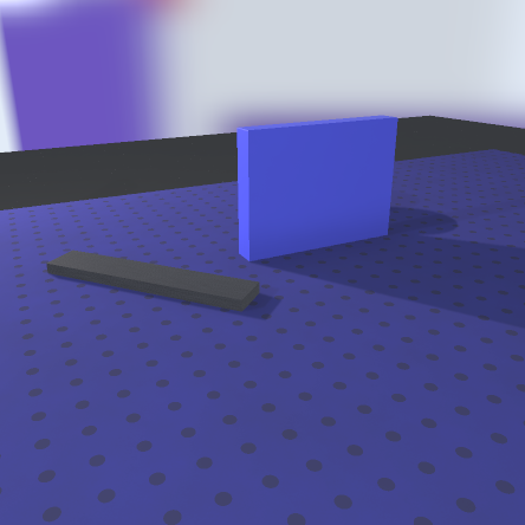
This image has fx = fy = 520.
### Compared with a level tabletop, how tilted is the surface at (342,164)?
90 deg

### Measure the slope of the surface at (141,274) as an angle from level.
1 deg

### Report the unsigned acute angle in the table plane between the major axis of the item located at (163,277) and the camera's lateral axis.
22 deg

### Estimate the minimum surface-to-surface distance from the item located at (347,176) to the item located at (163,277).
5.6 centimeters

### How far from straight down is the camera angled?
67 deg

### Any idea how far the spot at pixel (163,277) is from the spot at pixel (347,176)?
19.9 centimeters

